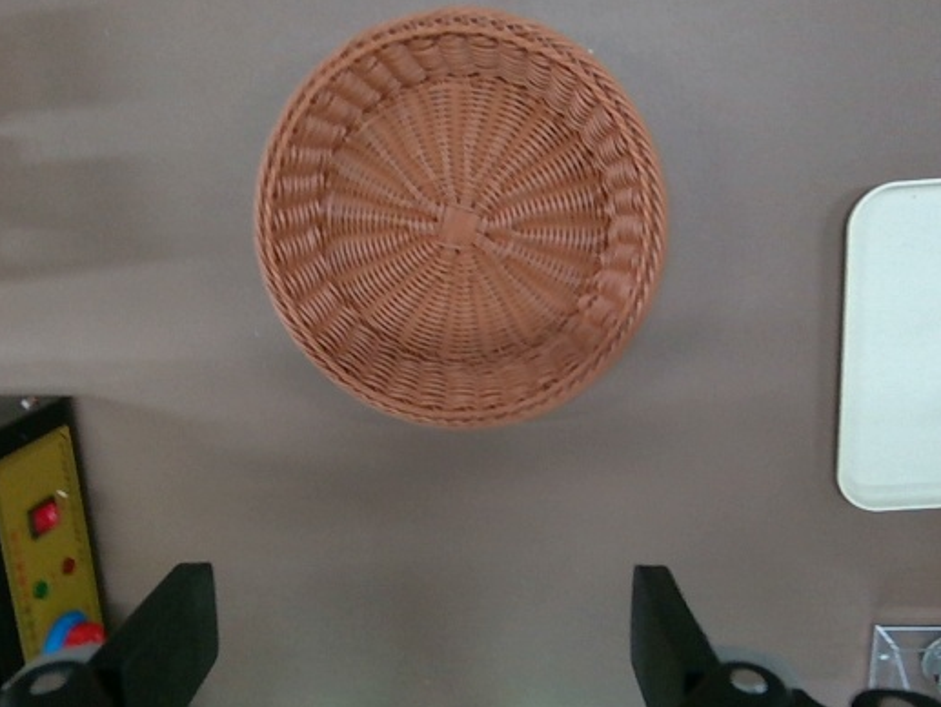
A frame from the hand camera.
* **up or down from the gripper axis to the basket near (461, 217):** up
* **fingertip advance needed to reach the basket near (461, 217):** 40 centimetres
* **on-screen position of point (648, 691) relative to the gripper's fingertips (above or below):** below
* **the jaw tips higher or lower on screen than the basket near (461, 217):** lower
